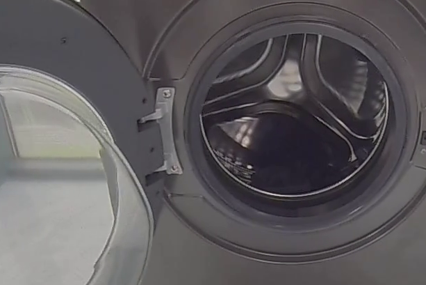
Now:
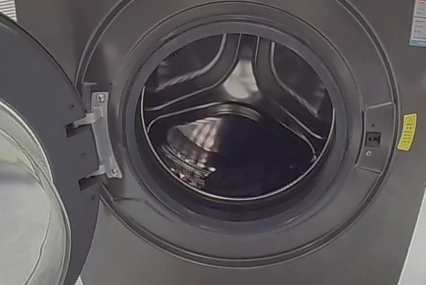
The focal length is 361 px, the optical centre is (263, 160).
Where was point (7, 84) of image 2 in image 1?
[85, 76]
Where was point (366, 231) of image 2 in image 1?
[415, 227]
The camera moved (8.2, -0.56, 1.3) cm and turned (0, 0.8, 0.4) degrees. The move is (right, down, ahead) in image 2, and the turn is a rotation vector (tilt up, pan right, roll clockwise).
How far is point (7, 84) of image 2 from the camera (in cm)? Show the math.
Same point in image 1: (85, 76)
Lens distortion: too large to triangulate
Depth by eye: about 33.1 cm
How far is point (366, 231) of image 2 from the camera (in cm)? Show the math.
Same point in image 1: (415, 227)
Lens distortion: too large to triangulate
Depth by eye: about 56.4 cm
